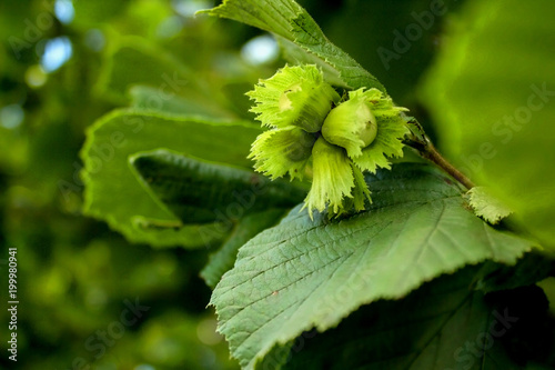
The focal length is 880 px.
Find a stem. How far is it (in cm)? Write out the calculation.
Pixel: (432, 152)
Edges: (406, 122), (471, 188)
Apparent size = sqrt((471 - 406)**2 + (188 - 122)**2) = 93 px
Real size ~ 2.9 cm
Distance from the camera = focal length * real size / apparent size = 880 * 2.9 / 93 = 27.4 cm
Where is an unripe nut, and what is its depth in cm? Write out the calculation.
Pixel: (351, 126)
Edges: (342, 146), (363, 97)
Apparent size = sqrt((363 - 342)**2 + (146 - 97)**2) = 53 px
Real size ~ 1.6 cm
Distance from the camera = focal length * real size / apparent size = 880 * 1.6 / 53 = 26.6 cm
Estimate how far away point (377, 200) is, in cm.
28.7
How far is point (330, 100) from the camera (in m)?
0.276
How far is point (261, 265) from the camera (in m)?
0.279
